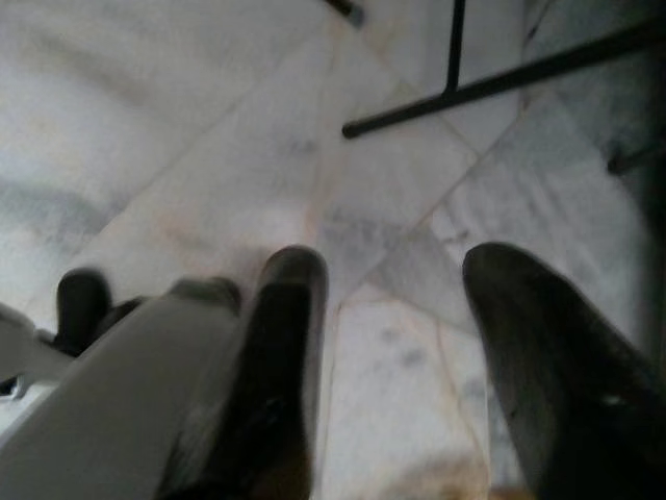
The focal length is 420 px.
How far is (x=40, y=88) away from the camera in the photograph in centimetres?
57.9

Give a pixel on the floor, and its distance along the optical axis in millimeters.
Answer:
(209, 134), 619 millimeters

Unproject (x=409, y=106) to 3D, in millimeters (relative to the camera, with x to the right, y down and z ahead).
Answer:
(98, -180, 542)

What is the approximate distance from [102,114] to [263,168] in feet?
0.769

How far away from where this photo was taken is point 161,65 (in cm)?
59.7

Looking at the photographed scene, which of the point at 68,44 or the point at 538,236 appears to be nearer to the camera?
the point at 68,44

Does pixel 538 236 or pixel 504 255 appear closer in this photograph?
pixel 504 255

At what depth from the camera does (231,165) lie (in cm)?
62.2

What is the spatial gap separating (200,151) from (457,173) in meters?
0.394

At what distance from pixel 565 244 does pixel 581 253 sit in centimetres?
3.2

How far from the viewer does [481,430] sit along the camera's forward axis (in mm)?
661

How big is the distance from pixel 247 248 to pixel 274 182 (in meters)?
0.106

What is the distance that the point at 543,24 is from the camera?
68.4 cm

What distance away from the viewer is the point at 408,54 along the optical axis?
63.9cm

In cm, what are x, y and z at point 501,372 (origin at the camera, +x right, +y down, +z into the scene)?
(3.3, 2.5, 8.4)

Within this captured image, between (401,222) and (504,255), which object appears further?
(401,222)

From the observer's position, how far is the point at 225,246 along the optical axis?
618 mm

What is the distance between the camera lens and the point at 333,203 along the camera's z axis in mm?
637
